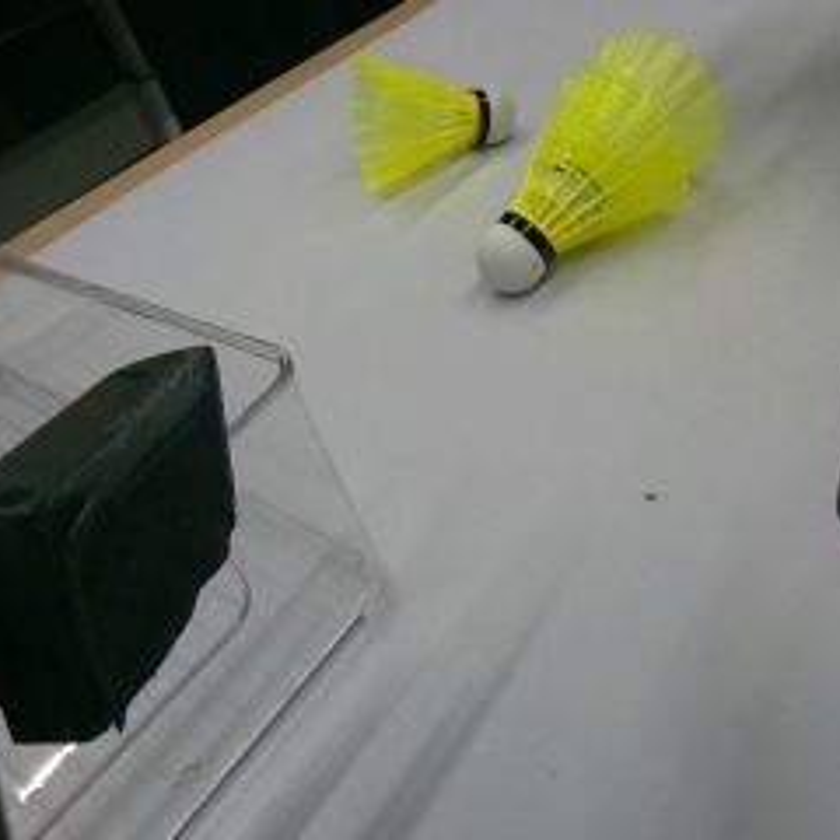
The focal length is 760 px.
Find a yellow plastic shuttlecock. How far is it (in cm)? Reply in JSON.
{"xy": [421, 117], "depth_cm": 36.0}
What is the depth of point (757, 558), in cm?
18.7
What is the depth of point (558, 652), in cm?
18.0
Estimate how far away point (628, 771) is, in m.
0.157
